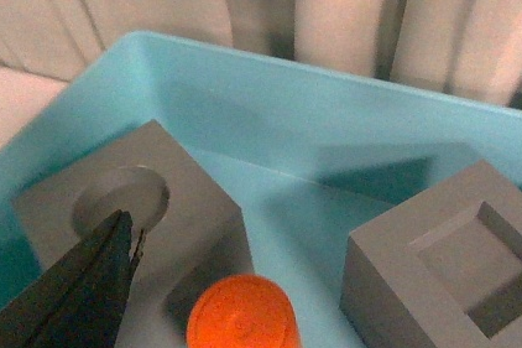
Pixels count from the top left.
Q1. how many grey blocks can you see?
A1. there are two grey blocks.

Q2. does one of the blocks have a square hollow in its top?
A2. yes, one of them has a square recess in the top.

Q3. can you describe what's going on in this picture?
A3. it's a close-up look into a light blue bin holding two grey blocks, one with a round recess and one with a square one. a rounded orange piece sits near the bottom of the view, and a dark, blurry shape pokes in at the lower left. behind the bin there's some pale, beige material with folds.

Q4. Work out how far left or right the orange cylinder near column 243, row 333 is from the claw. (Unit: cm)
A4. 2.0 cm to the left

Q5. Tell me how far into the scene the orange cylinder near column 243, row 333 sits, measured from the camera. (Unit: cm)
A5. About 20.6 cm

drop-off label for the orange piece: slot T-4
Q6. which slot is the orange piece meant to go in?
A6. slot T-4

